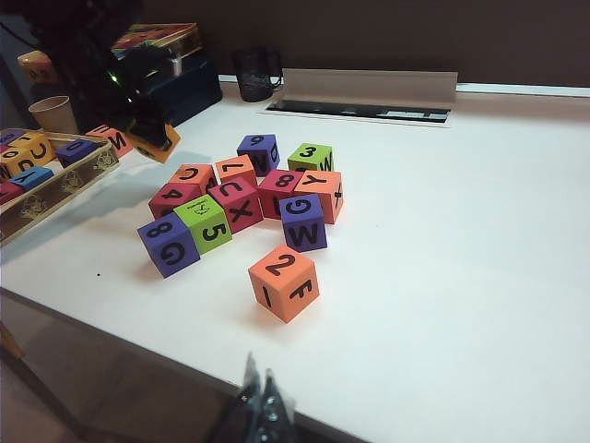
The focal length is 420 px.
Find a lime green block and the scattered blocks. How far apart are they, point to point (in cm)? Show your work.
Lime green block: at (311, 158), depth ≈ 60.5 cm
Scattered blocks: at (244, 198), depth ≈ 55.3 cm
Offset across the image ≈ 10.8 cm
Depth offset = 60.5 − 55.3 = 5.2 cm
Straight-line distance = √(offset across the image² + depth offset²) = √(10.8² + 5.2²) = 12.0 cm
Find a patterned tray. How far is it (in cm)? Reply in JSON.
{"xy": [55, 188], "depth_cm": 68.0}
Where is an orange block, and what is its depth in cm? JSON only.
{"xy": [284, 282], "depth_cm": 41.5}
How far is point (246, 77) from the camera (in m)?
0.92
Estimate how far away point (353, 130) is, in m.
0.77
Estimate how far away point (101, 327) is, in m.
0.47
